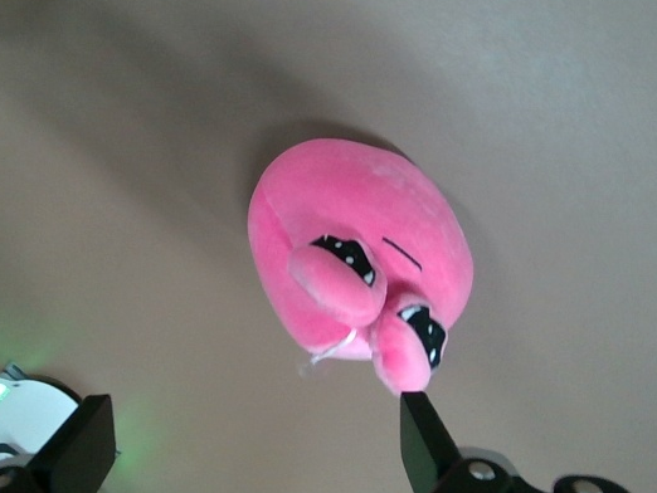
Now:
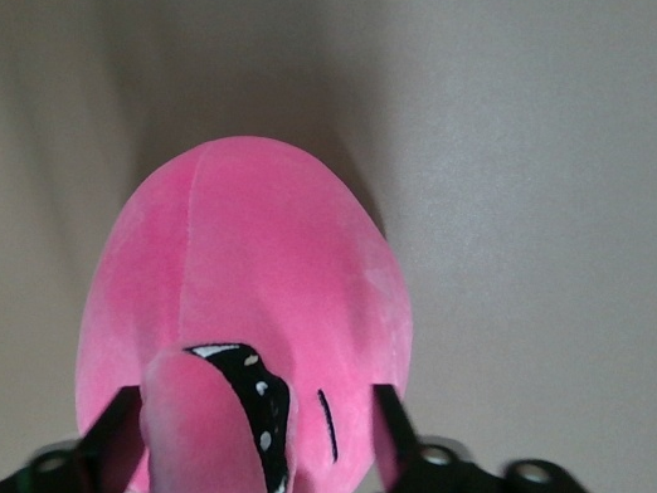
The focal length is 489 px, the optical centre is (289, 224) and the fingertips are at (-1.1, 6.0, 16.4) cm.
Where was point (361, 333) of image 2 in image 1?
[386, 200]
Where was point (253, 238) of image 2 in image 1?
[304, 195]
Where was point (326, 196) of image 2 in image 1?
[331, 151]
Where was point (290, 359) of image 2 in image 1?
[354, 231]
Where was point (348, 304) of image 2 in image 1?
[369, 191]
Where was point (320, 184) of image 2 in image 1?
[325, 148]
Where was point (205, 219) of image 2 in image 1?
[279, 203]
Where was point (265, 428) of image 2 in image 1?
[347, 255]
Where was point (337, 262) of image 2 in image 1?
[353, 176]
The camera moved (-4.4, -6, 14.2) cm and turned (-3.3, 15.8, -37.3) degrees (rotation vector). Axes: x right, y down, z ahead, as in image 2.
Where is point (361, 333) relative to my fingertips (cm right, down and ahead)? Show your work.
In image 1: (386, 200)
Lens distortion: small
Without the rotation = (386, 200) rotated by (3.3, -15.8, 37.3) degrees = (263, 195)
Shift in y = 195 − 333 = -138 px
Pixels from centre = 195 − 224 = -29 px
Depth = (focal length × move down − pixels from centre × move ahead) ÷ shift = (489 × (-6) − (-29) × 14.2) ÷ (-138) = (-2934 − (-411.8)) ÷ (-138) = -2522.2 ÷ (-138) = 18.3 cm
Right of the camera = (x − centre x) × depth ÷ focal length = (361 − 289) × 18.3 ÷ 489 = 2.7 cm
Down from the camera = (y − centre y) × depth ÷ focal length = (333 − 224) × 18.3 ÷ 489 = 4.1 cm
Offset = (right, down, depth) − fingertips = (2.7, 4.1, 18.3) − (-1.1, 6.0, 16.4) = (3.8, -1.9, 1.9) cm
Would the fingertips close on that exact spot? no
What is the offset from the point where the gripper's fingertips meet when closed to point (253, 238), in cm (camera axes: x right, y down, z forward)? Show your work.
In image 1: (304, 195)
Lens distortion: small
Without the rotation = (304, 195) rotated by (3.3, -15.8, 37.3) degrees = (200, 140)
Shift in y = 140 − 238 = -98 px
Pixels from centre = 140 − 224 = -84 px
Depth = (focal length × move down − pixels from centre × move ahead) ÷ shift = (489 × (-6) − (-84) × 14.2) ÷ (-98) = (-2934 − (-1192.8)) ÷ (-98) = -1741.2 ÷ (-98) = 17.8 cm
Right of the camera = (x − centre x) × depth ÷ focal length = (253 − 289) × 17.8 ÷ 489 = -1.3 cm
Down from the camera = (y − centre y) × depth ÷ focal length = (238 − 224) × 17.8 ÷ 489 = 0.5 cm
Offset = (right, down, depth) − fingertips = (-1.3, 0.5, 17.8) − (-1.1, 6.0, 16.4) = (-0.2, -5.5, 1.4) cm
Would the fingertips close on that exact spot? no
